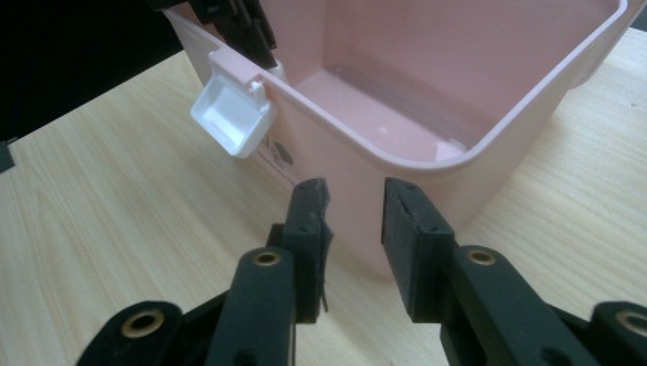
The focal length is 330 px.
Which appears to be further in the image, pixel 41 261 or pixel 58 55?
pixel 58 55

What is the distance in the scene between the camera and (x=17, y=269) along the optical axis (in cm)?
25.1

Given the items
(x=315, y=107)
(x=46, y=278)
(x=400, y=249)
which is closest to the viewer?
(x=400, y=249)

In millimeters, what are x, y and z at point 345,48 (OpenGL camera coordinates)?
(22, 133, -327)

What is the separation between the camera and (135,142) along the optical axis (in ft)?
1.040

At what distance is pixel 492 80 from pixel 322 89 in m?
0.154

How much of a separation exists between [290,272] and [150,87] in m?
0.373

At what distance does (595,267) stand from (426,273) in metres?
0.200

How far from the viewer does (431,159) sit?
0.267 meters

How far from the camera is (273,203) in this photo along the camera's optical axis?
26.0cm

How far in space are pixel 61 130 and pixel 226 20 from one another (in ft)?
0.847

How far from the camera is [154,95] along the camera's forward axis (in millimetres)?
356

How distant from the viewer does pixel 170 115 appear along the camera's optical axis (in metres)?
0.335

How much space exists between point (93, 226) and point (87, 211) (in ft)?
0.063

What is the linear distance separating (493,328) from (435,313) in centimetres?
2.7

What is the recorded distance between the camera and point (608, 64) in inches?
12.12

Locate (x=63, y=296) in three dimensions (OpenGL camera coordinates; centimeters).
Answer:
(-18.4, -8.1, -23.4)

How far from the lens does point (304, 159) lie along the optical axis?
174mm

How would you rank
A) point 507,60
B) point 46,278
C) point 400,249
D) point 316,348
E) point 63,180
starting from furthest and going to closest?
point 63,180, point 46,278, point 507,60, point 316,348, point 400,249

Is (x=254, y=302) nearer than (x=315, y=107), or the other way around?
(x=254, y=302)

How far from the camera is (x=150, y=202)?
0.274 m

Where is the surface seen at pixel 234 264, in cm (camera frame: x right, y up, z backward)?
(-6.3, -5.8, -23.4)

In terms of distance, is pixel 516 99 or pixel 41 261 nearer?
pixel 516 99
